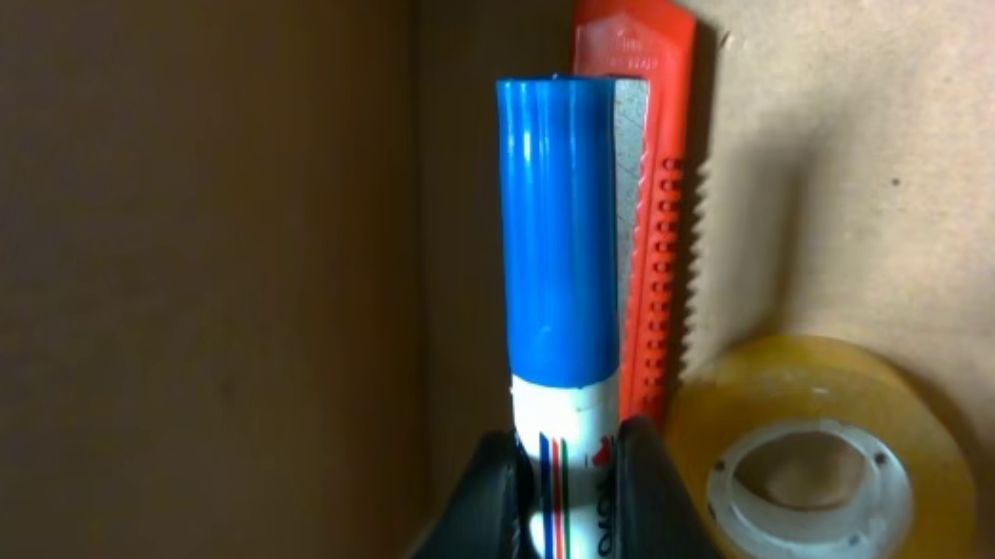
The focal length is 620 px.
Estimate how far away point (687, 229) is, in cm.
12.8
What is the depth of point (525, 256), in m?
0.073
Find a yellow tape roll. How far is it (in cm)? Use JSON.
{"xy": [862, 527], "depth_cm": 12.7}
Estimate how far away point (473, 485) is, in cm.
7.3
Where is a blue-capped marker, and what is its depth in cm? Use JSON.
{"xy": [557, 109], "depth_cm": 6.7}
